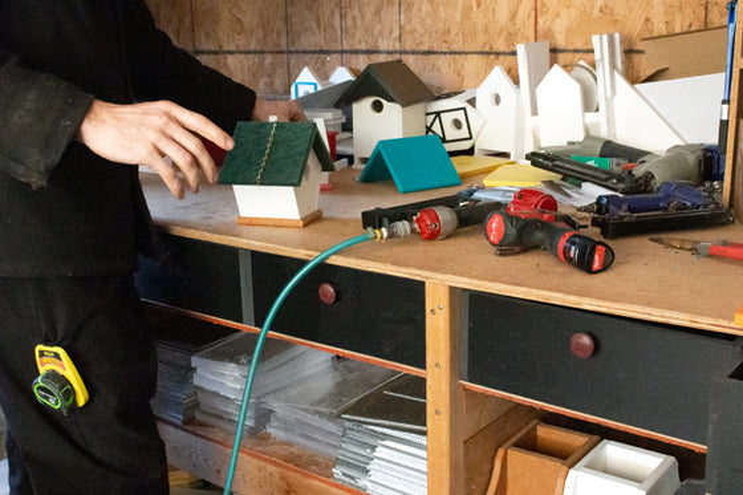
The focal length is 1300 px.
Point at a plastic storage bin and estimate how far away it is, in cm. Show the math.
Position in the image: (622, 471)
Endpoints: (568, 473), (677, 471)
Size in the image = √((677 - 568)² + (473 - 471)²) = 109 px
Real size ≈ 16.3 cm
Distance from the camera = focal length × real size / size in the image = 1300 × 16.3 / 109 = 194.4 cm
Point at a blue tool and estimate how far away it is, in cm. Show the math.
Position in the image: (652, 201)
Endpoints: (579, 209), (713, 197)
Size in the image = √((713 - 579)² + (209 - 197)²) = 135 px
Real size ≈ 20.3 cm
Distance from the camera = focal length × real size / size in the image = 1300 × 20.3 / 135 = 195.5 cm
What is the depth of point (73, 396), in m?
1.936
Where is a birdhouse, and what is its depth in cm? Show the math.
Position in the image: (276, 173)
Endpoints: (275, 224), (277, 122)
Size in the image = √((277 - 275)² + (224 - 122)²) = 102 px
Real size ≈ 16.1 cm
Distance from the camera = focal length × real size / size in the image = 1300 × 16.1 / 102 = 205.2 cm
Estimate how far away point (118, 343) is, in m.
1.976
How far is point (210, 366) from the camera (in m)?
2.415
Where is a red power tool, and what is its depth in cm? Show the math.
Position in the image: (544, 232)
Endpoints: (491, 212), (613, 260)
Size in the image = √((613 - 491)² + (260 - 212)²) = 131 px
Real size ≈ 18.5 cm
Distance from the camera = focal length × real size / size in the image = 1300 × 18.5 / 131 = 183.6 cm
